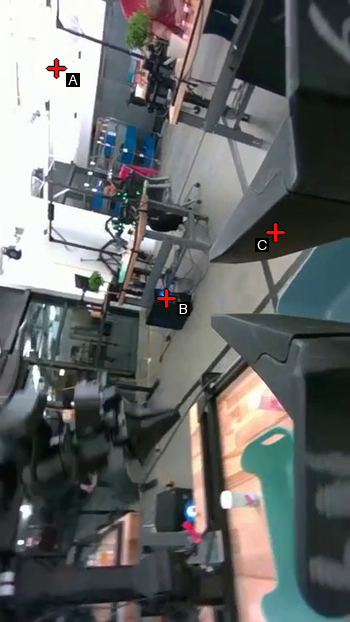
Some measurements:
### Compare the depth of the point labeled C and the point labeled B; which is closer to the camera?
The point labeled C.

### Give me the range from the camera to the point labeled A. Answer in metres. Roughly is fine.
4.4 m.

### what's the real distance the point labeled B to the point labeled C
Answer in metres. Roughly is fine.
3.4 m.

